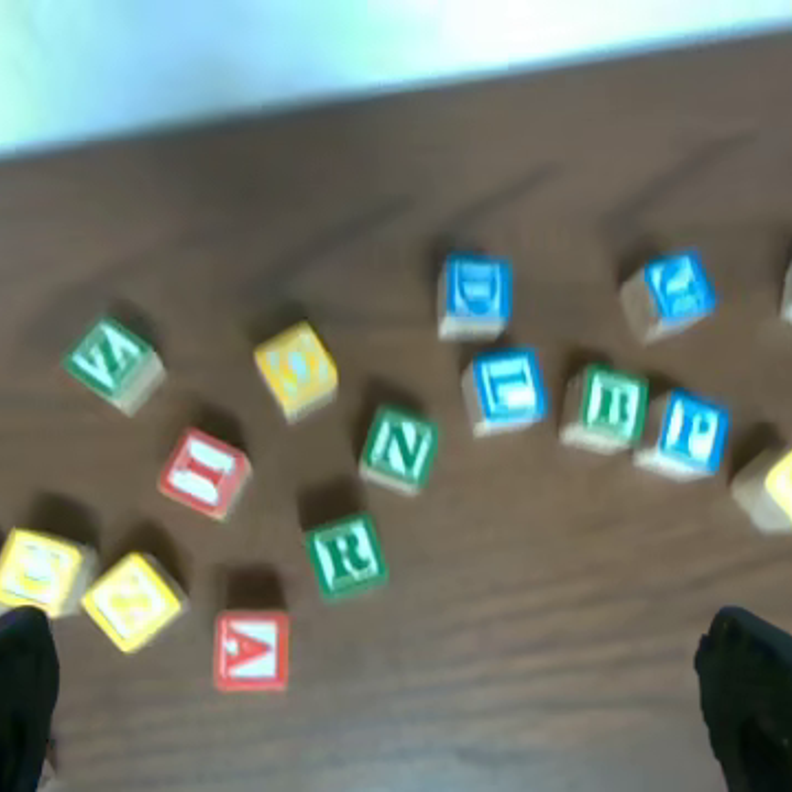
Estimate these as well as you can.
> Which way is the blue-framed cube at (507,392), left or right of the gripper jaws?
right
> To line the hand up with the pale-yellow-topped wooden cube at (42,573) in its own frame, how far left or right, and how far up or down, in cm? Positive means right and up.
-13.8, -12.5
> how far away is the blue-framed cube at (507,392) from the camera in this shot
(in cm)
33.2
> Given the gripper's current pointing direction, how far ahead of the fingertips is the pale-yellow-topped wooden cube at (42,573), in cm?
16.4
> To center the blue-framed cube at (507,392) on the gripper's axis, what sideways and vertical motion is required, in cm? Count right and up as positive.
6.3, -7.3
